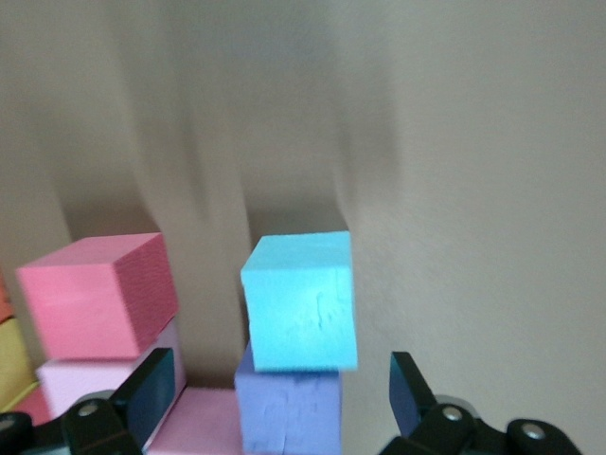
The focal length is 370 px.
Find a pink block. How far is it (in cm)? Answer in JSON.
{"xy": [66, 379], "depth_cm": 21.9}
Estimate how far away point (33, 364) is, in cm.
29.9
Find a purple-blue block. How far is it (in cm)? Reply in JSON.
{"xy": [289, 409], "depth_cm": 21.2}
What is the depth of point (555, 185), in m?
0.220
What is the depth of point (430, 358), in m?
0.262
